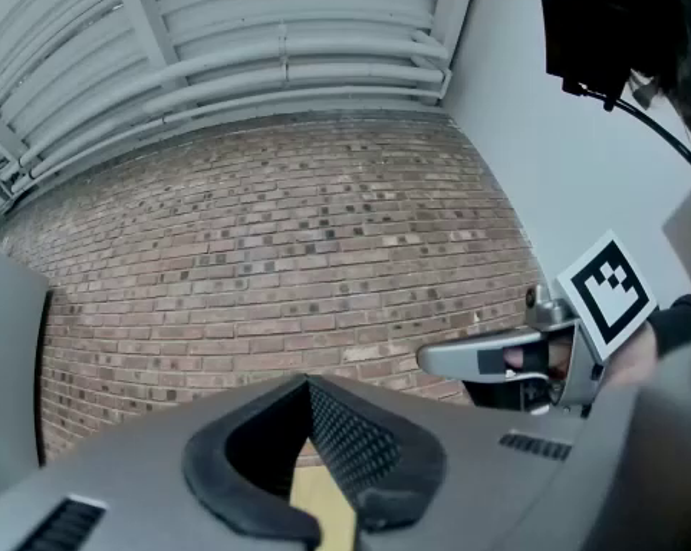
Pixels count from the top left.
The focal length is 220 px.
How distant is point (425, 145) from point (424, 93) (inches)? Approximately 17.5 inches
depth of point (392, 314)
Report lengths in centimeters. Approximately 78.9 centimeters
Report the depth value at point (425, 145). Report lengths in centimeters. Approximately 118.8 centimeters
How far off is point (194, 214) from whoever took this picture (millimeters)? Approximately 837 millimeters
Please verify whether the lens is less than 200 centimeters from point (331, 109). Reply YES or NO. YES
